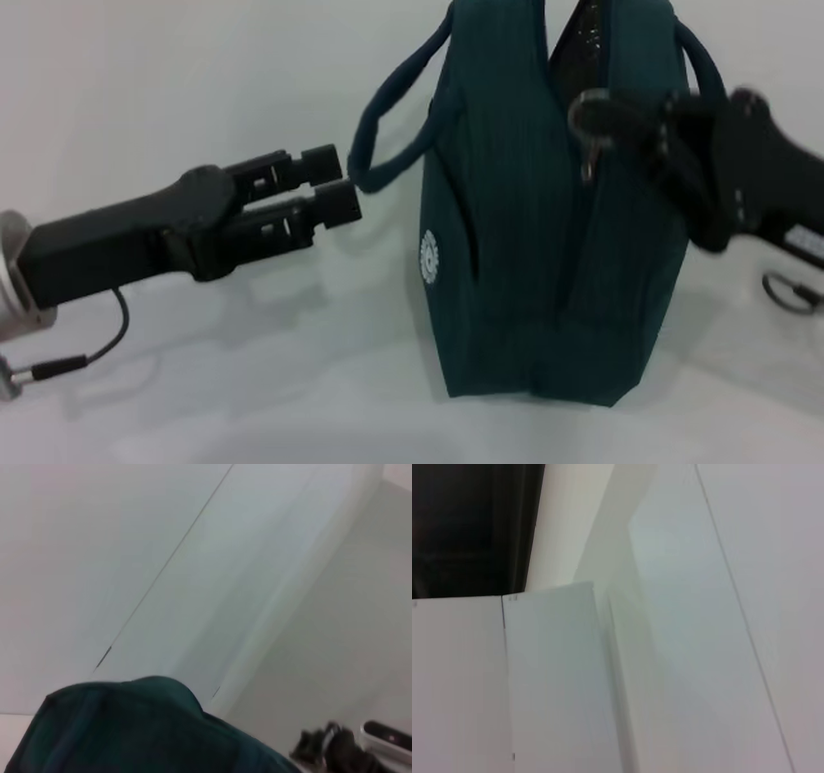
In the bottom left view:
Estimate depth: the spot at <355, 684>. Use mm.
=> 1623
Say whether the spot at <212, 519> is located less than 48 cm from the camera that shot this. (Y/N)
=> N.
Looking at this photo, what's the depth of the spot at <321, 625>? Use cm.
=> 167.7
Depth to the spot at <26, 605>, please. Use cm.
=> 53.0
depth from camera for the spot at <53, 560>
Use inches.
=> 20.6
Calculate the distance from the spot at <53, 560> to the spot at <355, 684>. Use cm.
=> 137.0
